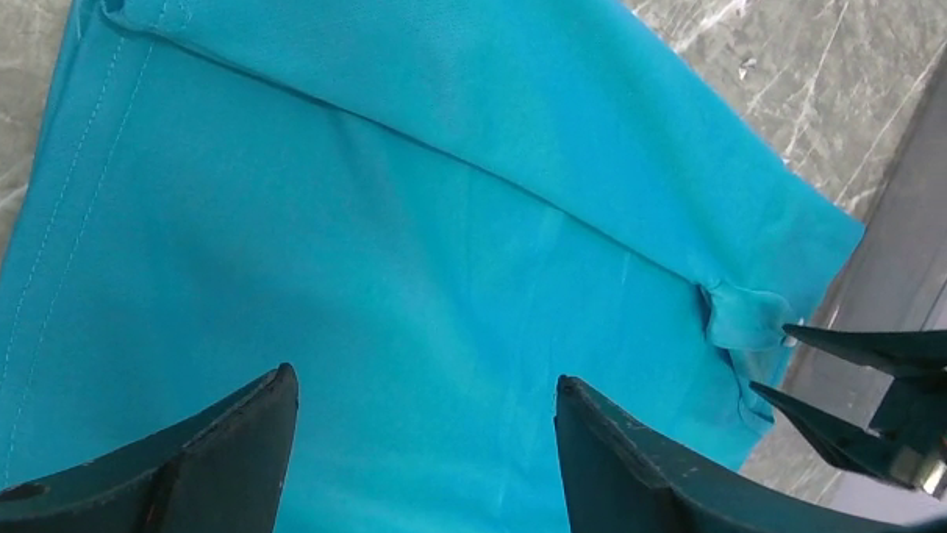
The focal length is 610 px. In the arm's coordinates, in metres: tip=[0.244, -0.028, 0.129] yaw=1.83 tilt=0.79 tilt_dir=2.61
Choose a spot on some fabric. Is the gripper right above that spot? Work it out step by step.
Fabric: pixel (405, 168)
Spot straight below the gripper: (257, 269)
Error right in the picture ≈ 0.065 m
Error up in the picture ≈ 0.035 m
Picture right, in the arm's axes = (cos(yaw), sin(yaw)) = (cos(1.83), sin(1.83)) = (-0.256, 0.967)
Picture up, in the arm's axes = (-sin(yaw), cos(yaw)) = (-0.967, -0.256)
Move = error right × picture right + error up × picture up = 0.065 × (-0.256, 0.967) + 0.035 × (-0.967, -0.256) = (-0.050, 0.054) m
Goal = tip + move = (0.244, -0.028) + (-0.050, 0.054) = (0.194, 0.026) m
Distance to move = √((-0.050)² + 0.054²) = 0.074 m
Lined up (within 0.02 m)? 0.074 ≥ 0.02, so no
